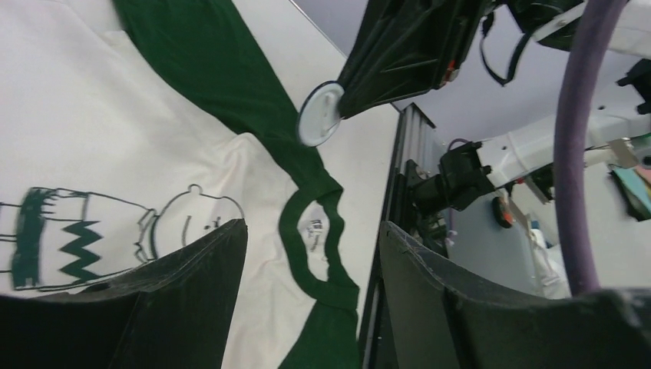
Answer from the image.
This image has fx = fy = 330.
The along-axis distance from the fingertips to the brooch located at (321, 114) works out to 84 millimeters.
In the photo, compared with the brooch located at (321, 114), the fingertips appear lower.
